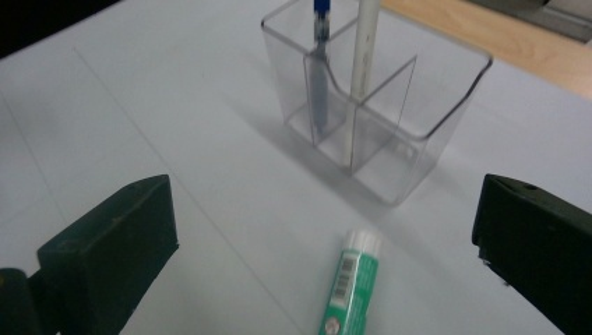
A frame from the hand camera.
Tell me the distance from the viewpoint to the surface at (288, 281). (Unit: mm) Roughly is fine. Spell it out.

two hundred eight millimetres

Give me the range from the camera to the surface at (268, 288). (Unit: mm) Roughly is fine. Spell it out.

two hundred seven millimetres

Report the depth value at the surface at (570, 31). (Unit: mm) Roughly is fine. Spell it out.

one thousand two hundred five millimetres

